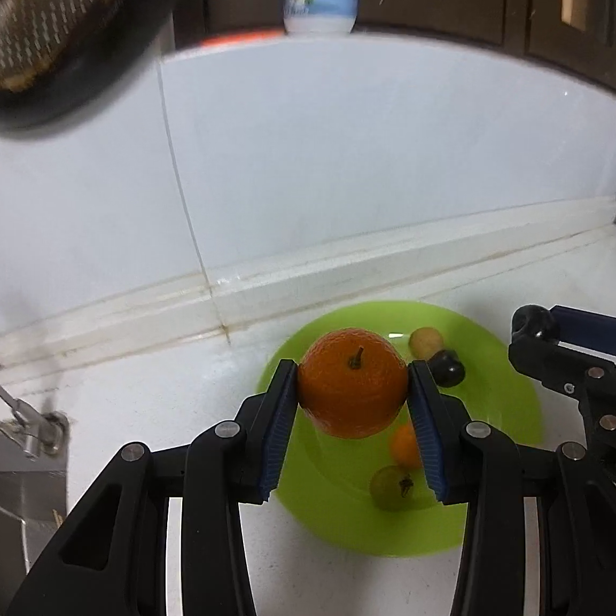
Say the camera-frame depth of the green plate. 19.5cm.
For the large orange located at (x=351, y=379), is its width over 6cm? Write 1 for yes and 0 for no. 0
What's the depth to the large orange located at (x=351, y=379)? 10.0cm.
